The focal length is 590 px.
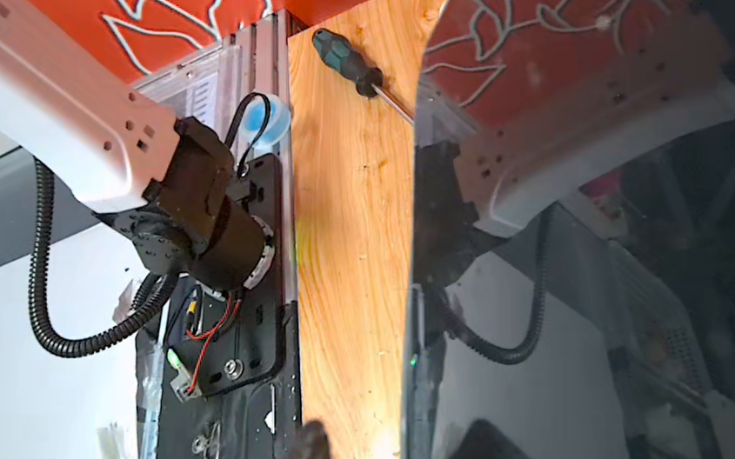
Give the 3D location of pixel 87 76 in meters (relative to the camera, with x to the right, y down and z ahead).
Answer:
(-0.156, -0.082, 0.333)

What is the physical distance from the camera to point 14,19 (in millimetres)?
299

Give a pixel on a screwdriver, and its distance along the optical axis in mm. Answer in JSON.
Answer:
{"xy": [358, 73], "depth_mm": 553}

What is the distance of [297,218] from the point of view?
0.533 metres

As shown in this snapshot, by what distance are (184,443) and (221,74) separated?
15.06 inches

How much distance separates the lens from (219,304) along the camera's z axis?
1.681 feet

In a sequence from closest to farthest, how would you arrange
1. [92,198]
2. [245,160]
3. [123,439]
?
[92,198] < [123,439] < [245,160]

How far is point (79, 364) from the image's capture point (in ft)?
1.852

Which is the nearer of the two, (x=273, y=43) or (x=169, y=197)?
(x=169, y=197)

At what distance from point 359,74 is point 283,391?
267 mm

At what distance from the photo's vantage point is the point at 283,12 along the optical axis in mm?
696

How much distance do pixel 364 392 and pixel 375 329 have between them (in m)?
0.041

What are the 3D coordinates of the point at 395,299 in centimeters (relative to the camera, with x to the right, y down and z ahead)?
(2.2, 4.5, 45.3)

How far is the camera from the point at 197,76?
71.0 cm

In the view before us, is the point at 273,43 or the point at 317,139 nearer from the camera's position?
the point at 317,139

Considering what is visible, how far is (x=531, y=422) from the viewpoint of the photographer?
282mm

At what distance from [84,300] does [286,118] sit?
24.8 centimetres

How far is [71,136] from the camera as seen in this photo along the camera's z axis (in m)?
0.333
